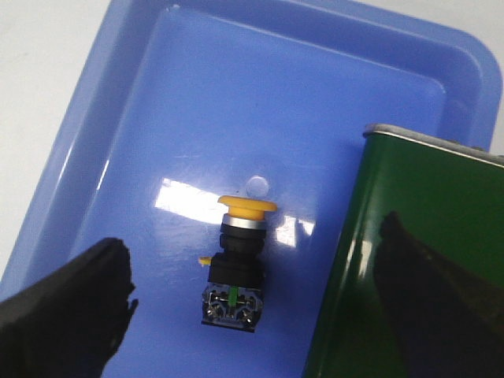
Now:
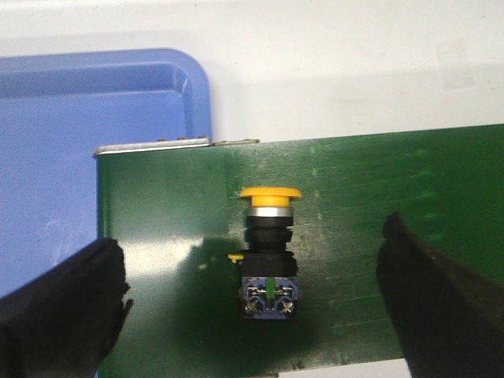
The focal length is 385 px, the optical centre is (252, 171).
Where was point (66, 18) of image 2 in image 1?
out of view
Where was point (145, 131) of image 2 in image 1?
[385, 114]
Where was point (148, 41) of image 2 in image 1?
[425, 10]
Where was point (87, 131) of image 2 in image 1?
[319, 90]
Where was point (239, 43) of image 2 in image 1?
out of view
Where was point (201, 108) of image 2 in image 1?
[482, 115]
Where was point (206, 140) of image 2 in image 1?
out of view
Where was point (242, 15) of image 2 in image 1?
out of view
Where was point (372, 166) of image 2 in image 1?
out of view
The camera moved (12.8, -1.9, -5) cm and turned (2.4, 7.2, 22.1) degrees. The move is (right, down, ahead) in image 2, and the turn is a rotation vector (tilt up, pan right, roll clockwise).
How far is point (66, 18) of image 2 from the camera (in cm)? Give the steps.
Match in image 1: out of view, so can't triangulate
Depth ≈ 33.9 cm
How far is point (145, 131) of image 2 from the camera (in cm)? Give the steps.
Match in image 1: (385, 114)
Lens distortion: small
With the camera's turn undone = (385, 114) rotated by (-2.4, -7.2, -22.1) degrees = (307, 96)
Shift in x = 307 - 145 = 162 px
Pixels from centre = 307 - 252 = 55 px
Depth = (focal length · move right - pixels from centre · move ahead) / shift = (385 · 12.8 - 55 · (-5)) / 162 = (4928 - (-275)) / 162 = 5203 / 162 = 32.1 cm
